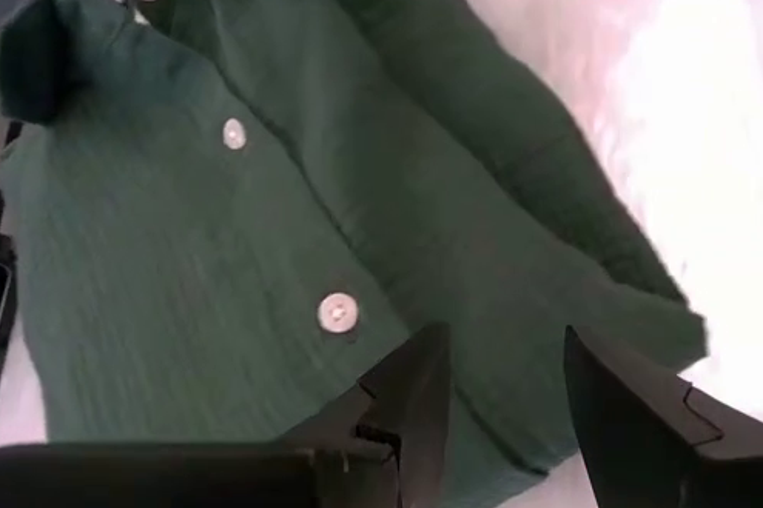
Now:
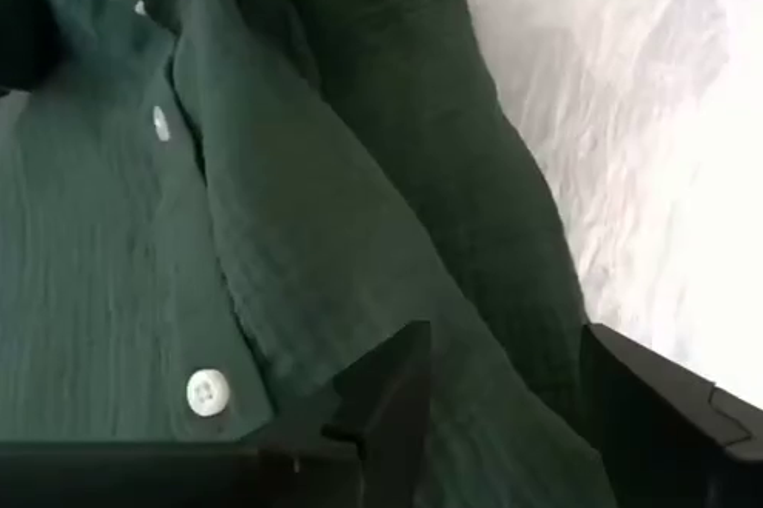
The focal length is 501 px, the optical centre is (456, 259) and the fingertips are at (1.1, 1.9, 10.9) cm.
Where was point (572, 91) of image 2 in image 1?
[557, 28]
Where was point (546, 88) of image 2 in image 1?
[536, 28]
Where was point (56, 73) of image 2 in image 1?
[76, 106]
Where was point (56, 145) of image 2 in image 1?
[99, 172]
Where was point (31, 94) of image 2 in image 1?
[54, 130]
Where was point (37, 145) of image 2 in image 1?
[77, 176]
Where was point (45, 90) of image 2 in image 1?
[69, 123]
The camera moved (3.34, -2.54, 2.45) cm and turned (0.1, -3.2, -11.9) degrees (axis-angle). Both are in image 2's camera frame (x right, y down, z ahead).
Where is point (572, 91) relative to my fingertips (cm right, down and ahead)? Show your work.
Same point in image 1: (557, 28)
Lens distortion: small
With the camera's turn undone = (557, 28) rotated by (-0.1, 3.2, 11.9) degrees = (633, 55)
Shift in x = 633 - 572 = 61 px
Pixels from centre = 633 - 456 = 177 px
Depth = (focal length * move right - pixels from centre * move ahead) / shift = (501 * 3.34 - 177 * 2.45) / 61 = (1673.34 - 433.65) / 61 = 1239.69 / 61 = 20.3 cm
Right of the camera = (x - centre x) * depth / focal length = (572 - 456) * 20.3 / 501 = 4.7 cm
Down from the camera = (y - centre y) * depth / focal length = (91 - 259) * 20.3 / 501 = -6.8 cm
From the fingertips = (right, down, depth) - fingertips = (4.7, -6.8, 20.3) - (1.1, 1.9, 10.9) = (3.6, -8.7, 9.4) cm
Would the fingertips close on that exact spot? no
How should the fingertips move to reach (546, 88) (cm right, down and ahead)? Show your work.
Same point in image 1: (536, 28)
Lens distortion: small
With the camera's turn undone = (536, 28) rotated by (-0.1, 3.2, 11.9) degrees = (611, 51)
Shift in x = 611 - 546 = 65 px
Pixels from centre = 611 - 456 = 155 px
Depth = (focal length * move right - pixels from centre * move ahead) / shift = (501 * 3.34 - 155 * 2.45) / 65 = (1673.34 - 379.75) / 65 = 1293.59 / 65 = 19.9 cm
Right of the camera = (x - centre x) * depth / focal length = (546 - 456) * 19.9 / 501 = 3.6 cm
Down from the camera = (y - centre y) * depth / focal length = (88 - 259) * 19.9 / 501 = -6.8 cm
From the fingertips = (right, down, depth) - fingertips = (3.6, -6.8, 19.9) - (1.1, 1.9, 10.9) = (2.5, -8.7, 9.0) cm
Would the fingertips close on that exact spot? no
